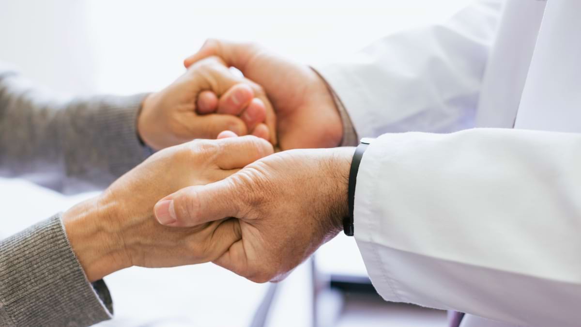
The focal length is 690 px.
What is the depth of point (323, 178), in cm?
58.5
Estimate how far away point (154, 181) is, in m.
0.642
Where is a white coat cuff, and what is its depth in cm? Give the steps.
Position in the image: (372, 229)
Edge pixels: (368, 147), (384, 299)
Apparent span = sqrt((384 - 368)**2 + (299 - 147)**2) = 153 px
Actual span ~ 12.5 cm
Distance = focal length * actual span / apparent span = 690 * 12.5 / 153 = 56.4 cm
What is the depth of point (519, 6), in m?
0.702
